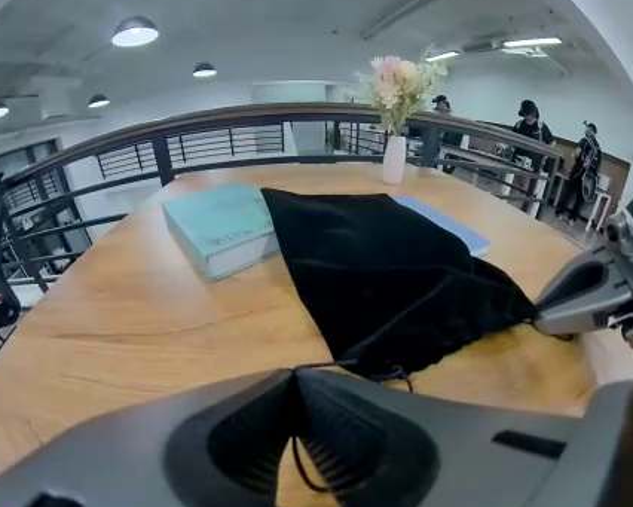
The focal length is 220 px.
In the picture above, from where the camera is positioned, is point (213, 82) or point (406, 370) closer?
point (406, 370)

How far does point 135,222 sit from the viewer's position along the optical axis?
362 millimetres

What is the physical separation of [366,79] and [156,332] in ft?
1.990

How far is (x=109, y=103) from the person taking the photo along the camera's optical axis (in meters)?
3.425

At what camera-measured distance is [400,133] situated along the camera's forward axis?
52.5 cm

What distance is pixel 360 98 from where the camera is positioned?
470mm

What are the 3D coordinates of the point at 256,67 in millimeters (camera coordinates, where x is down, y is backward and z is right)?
(-4295, -4197, -1264)

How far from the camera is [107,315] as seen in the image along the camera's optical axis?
170 mm

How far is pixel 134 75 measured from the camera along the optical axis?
3241 millimetres

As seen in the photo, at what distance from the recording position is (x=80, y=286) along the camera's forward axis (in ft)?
0.653

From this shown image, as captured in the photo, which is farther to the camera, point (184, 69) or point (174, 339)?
point (184, 69)

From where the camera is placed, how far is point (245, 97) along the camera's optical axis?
4.682m

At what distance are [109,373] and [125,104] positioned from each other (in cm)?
664.9

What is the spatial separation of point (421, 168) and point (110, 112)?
674.8 centimetres

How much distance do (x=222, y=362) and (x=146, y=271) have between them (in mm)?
178

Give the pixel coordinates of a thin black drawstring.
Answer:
[296,446]

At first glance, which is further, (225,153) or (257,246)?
(225,153)

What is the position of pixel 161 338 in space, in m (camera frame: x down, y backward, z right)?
(0.074, -0.160, -0.134)
